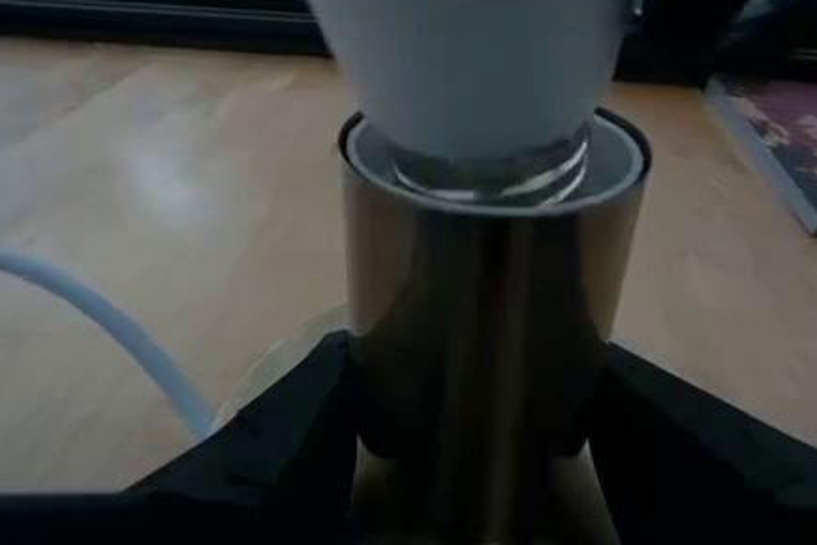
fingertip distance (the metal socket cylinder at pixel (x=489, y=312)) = 4 cm
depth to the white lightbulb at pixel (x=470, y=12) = 5 cm
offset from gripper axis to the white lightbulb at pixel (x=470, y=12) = left by 1 cm, up by 6 cm
